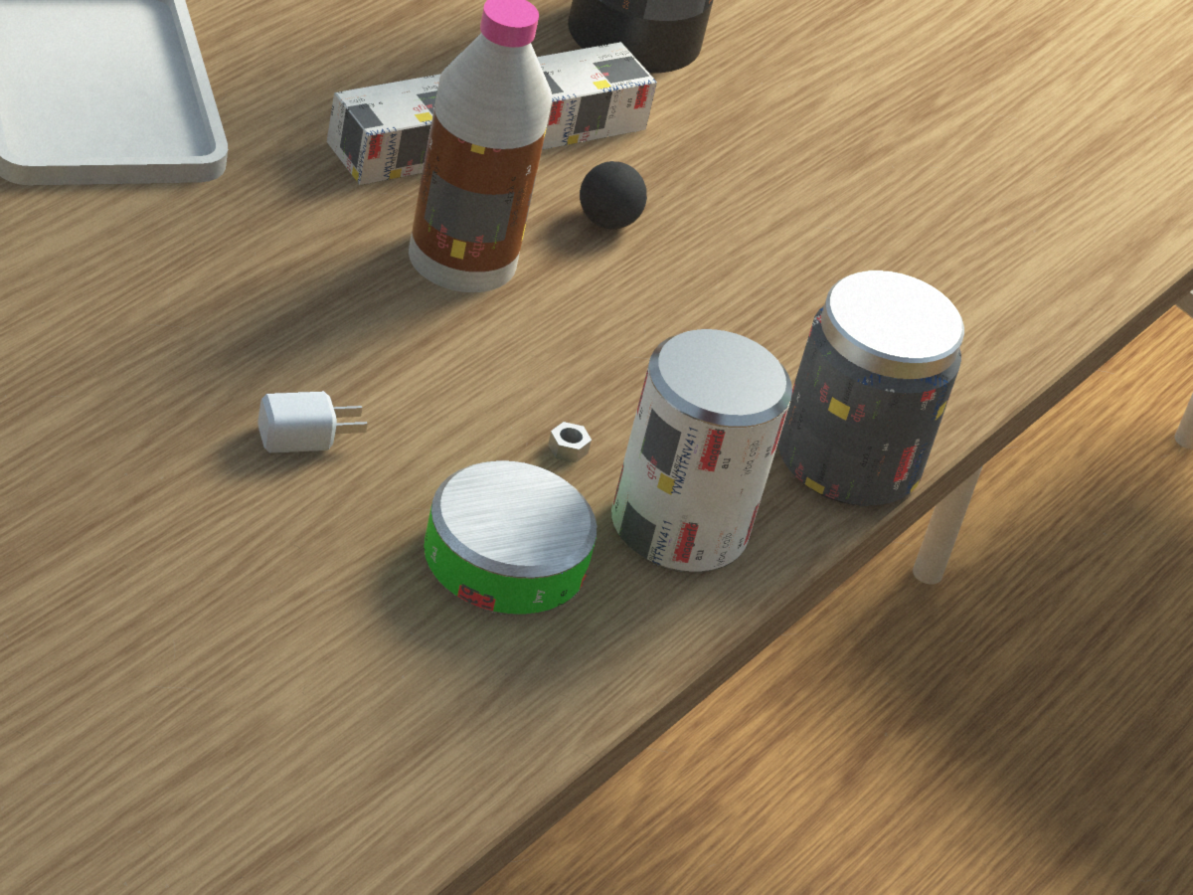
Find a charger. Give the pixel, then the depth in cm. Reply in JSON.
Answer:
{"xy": [303, 422], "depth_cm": 154.0}

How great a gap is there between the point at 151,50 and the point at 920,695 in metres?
1.08

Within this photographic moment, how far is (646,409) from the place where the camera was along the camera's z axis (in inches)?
58.89

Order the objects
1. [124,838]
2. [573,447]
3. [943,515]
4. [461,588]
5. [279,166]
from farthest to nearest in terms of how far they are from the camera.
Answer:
1. [943,515]
2. [279,166]
3. [573,447]
4. [461,588]
5. [124,838]

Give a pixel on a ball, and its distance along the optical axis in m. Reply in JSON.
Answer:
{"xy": [612, 195], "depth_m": 1.724}

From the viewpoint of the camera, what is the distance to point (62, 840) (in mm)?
1334

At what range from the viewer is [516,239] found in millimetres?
1675

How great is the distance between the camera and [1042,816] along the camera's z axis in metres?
2.52

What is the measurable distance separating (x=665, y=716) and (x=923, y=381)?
0.749ft

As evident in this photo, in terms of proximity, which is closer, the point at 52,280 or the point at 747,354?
the point at 747,354

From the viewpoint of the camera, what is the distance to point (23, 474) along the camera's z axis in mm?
1505

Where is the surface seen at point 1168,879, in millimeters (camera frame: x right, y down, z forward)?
(482, 364, 2496)

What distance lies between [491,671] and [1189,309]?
1.05m

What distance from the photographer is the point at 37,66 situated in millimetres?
1762

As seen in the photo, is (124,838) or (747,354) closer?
(124,838)

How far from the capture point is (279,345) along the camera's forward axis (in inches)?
63.68

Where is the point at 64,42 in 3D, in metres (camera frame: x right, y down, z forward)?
(-0.321, -0.244, 1.785)

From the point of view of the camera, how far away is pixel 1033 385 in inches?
67.54

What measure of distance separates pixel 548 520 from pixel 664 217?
0.33 metres
